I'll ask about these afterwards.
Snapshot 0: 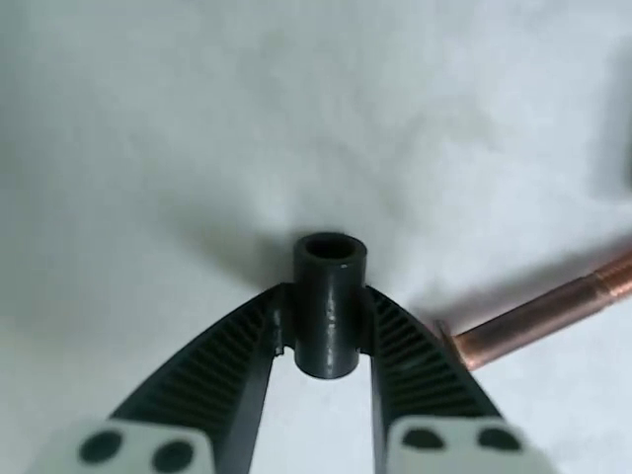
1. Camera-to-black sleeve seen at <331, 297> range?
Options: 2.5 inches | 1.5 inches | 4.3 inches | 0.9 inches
4.3 inches
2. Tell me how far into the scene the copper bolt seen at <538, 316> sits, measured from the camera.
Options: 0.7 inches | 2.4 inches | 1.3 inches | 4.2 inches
4.2 inches
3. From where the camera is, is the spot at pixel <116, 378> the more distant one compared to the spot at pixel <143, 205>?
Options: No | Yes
Yes
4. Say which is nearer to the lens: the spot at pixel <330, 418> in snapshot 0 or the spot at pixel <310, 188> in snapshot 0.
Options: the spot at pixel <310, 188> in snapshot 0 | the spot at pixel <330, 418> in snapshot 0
the spot at pixel <310, 188> in snapshot 0
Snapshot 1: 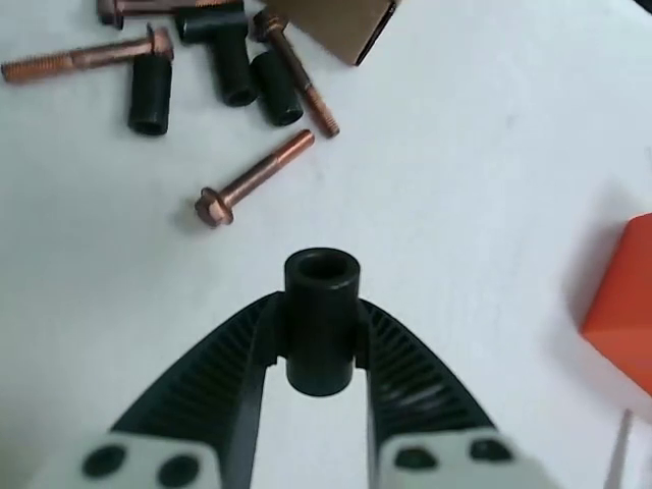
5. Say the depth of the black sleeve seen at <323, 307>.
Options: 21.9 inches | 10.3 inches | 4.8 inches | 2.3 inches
4.8 inches
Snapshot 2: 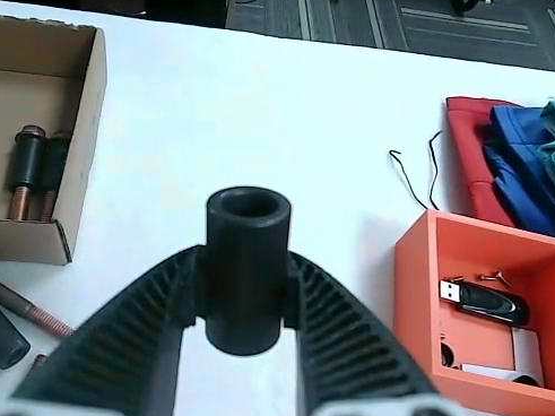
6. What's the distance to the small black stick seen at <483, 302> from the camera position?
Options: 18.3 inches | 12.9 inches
12.9 inches
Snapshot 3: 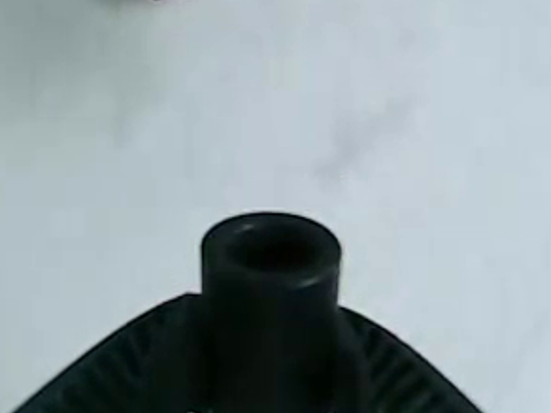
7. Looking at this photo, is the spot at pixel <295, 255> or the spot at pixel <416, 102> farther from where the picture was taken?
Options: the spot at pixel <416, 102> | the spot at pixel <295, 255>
the spot at pixel <416, 102>
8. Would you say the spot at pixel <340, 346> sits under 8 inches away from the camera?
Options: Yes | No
Yes
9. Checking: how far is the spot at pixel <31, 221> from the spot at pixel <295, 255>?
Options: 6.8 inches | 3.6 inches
3.6 inches
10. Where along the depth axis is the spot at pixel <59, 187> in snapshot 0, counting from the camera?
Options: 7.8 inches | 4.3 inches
4.3 inches
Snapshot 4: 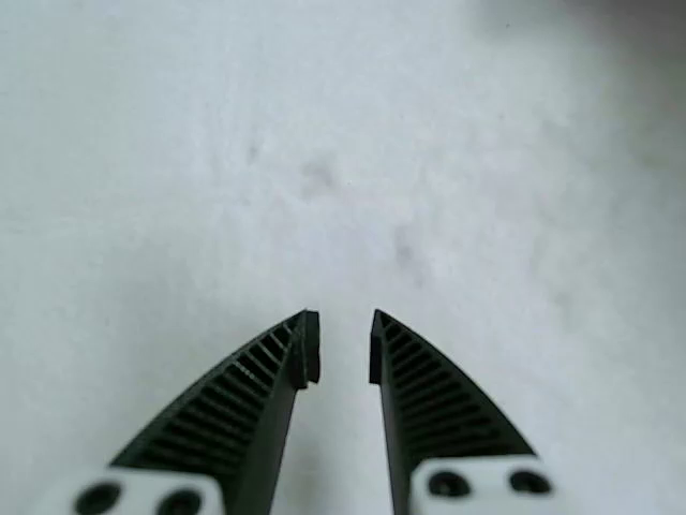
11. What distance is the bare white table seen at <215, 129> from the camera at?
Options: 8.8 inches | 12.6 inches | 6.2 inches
8.8 inches
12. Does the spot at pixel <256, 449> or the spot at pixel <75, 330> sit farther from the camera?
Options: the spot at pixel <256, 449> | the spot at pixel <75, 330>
the spot at pixel <75, 330>
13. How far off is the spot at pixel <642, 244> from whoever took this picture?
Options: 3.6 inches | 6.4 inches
6.4 inches
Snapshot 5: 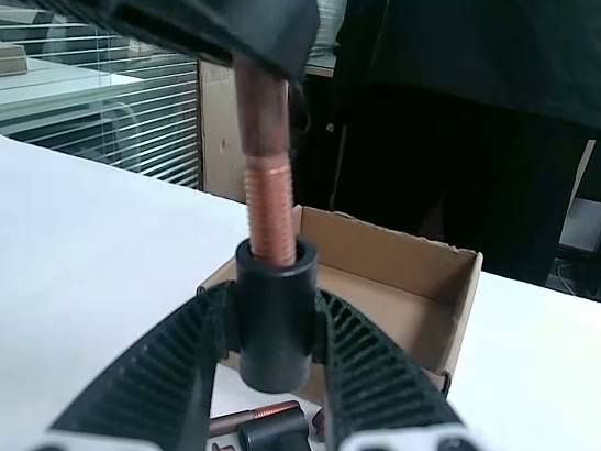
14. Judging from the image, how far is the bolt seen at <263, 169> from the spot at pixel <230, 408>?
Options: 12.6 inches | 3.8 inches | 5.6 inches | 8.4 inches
8.4 inches
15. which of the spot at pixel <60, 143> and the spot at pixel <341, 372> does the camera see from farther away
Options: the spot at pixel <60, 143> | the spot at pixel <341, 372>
the spot at pixel <60, 143>
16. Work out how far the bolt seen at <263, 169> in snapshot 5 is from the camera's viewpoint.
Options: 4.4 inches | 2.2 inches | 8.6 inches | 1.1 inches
4.4 inches
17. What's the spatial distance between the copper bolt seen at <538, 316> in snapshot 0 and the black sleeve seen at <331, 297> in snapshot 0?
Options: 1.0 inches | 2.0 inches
2.0 inches
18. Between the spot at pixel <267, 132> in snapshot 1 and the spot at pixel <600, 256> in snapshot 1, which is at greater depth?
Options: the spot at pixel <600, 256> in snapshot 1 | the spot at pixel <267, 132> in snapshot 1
the spot at pixel <600, 256> in snapshot 1
